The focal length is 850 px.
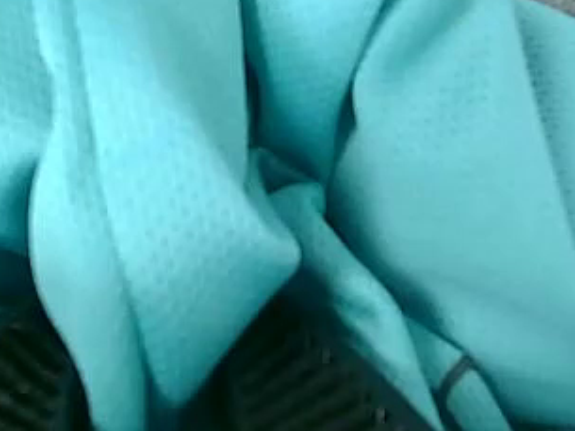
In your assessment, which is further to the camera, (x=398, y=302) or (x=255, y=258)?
(x=398, y=302)

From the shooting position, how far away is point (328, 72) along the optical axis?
0.110 metres

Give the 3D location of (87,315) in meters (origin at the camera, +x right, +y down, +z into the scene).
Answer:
(-0.023, 0.012, 0.098)

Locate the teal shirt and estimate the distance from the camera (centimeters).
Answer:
(379, 147), 11.1 centimeters

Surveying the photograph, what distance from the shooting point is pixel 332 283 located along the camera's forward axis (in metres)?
0.115

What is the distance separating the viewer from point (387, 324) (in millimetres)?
115

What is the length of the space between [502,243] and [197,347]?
4.1 cm

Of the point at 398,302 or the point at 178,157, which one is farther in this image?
the point at 398,302

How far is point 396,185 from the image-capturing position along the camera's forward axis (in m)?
0.112

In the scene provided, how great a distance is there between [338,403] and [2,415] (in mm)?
37

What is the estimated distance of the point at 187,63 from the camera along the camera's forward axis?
3.86 inches

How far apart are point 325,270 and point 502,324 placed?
2.4cm

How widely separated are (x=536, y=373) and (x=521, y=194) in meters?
0.025

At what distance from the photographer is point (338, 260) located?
115 millimetres

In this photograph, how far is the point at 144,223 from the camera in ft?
0.310

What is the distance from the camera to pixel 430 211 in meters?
0.113

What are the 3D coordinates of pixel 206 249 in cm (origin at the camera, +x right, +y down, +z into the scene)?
(-0.9, 0.4, 9.6)

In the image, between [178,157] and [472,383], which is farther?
[472,383]
